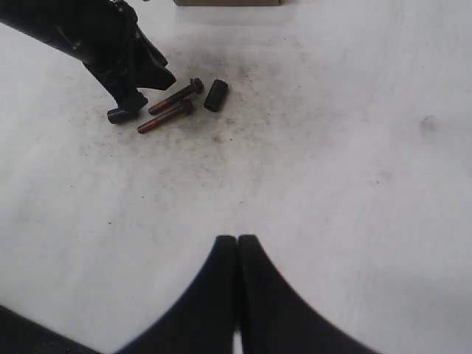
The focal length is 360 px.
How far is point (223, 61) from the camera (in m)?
0.44
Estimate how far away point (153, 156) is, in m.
0.43
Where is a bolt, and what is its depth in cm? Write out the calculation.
Location: (195, 88)
Endpoints: (149, 108), (202, 83)
Size in pixels = √((202 - 149)² + (108 - 83)²) = 59 px
Actual size ≈ 7.3 cm
Depth = focal length · actual size / size in pixels = 360 · 7.3 / 59 = 44.5 cm
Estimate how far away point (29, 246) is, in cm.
43.8
